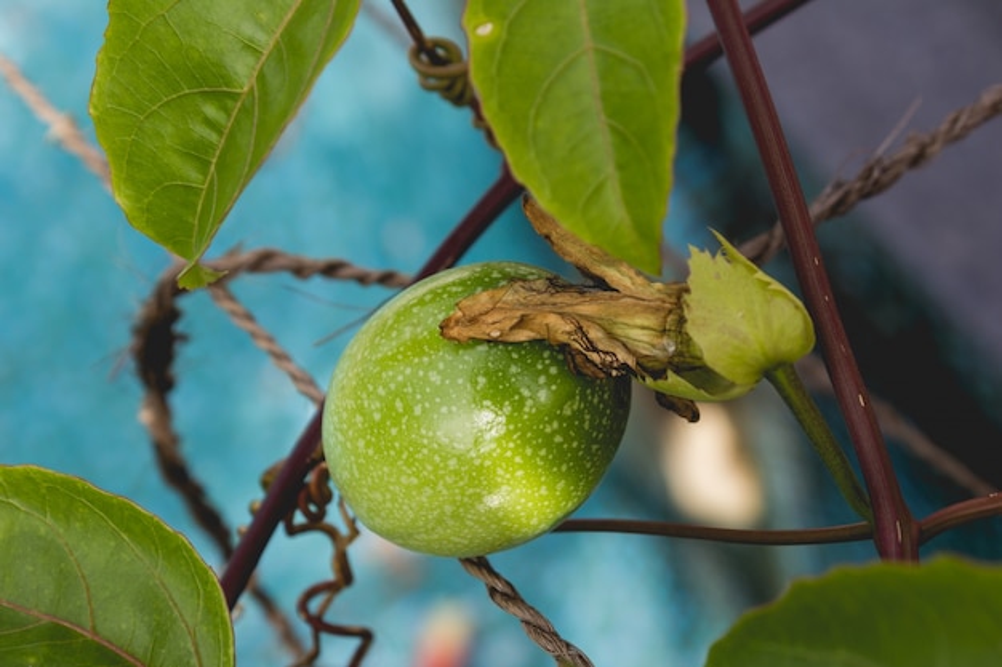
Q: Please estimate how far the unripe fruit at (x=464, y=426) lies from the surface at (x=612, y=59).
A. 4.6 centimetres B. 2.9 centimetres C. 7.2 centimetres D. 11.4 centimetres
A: C
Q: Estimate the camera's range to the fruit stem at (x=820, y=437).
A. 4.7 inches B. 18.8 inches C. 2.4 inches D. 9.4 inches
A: D
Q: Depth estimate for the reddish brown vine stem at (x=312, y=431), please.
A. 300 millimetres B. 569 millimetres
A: A
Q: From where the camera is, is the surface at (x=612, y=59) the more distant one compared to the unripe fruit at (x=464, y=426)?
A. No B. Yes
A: A
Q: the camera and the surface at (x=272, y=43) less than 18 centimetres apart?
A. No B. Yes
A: A
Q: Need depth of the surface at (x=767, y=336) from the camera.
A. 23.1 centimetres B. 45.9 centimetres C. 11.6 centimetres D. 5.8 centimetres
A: A
